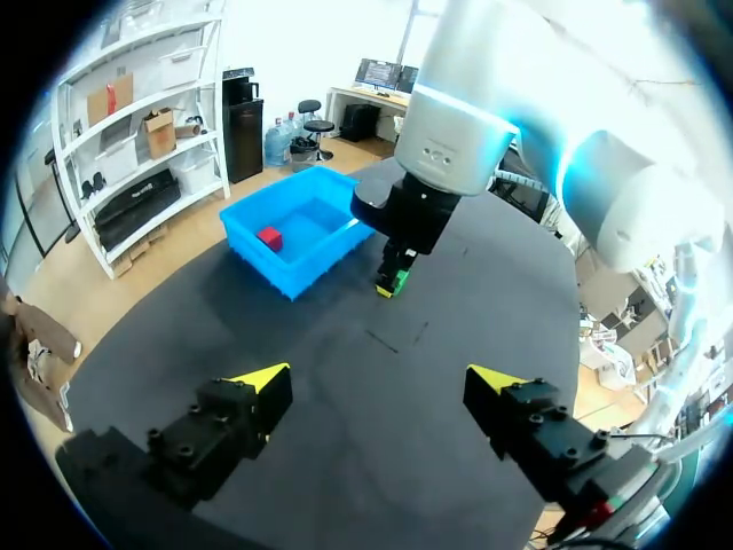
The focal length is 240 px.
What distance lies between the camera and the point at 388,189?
0.271m

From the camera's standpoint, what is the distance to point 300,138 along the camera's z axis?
5.901 ft

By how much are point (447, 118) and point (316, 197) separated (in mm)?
373

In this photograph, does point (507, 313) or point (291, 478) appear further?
point (507, 313)

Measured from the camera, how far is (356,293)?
0.340 m

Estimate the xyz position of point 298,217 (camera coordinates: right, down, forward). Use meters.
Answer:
(-0.145, -0.116, 0.414)

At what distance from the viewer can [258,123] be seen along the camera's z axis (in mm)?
1441

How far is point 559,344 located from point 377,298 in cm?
37.0

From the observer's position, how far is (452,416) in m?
0.252

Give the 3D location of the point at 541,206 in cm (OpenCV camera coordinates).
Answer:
(90.5, -40.7, 106.7)

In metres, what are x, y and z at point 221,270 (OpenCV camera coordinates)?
(-0.237, -0.014, 0.312)

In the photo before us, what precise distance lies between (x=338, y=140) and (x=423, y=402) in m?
3.032

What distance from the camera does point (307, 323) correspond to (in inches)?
11.58

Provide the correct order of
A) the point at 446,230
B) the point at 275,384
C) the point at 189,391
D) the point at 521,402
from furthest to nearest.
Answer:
the point at 446,230 > the point at 189,391 > the point at 275,384 > the point at 521,402

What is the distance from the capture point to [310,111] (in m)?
1.870

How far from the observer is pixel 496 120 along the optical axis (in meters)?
0.129

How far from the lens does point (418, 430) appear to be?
0.770 feet

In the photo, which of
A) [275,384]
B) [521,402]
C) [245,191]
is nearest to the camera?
[521,402]

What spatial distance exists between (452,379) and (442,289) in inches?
5.96

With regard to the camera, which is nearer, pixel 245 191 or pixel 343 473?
pixel 343 473

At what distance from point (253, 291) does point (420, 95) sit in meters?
0.304

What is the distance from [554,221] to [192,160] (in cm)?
239.9

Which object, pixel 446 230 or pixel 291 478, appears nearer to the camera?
pixel 291 478
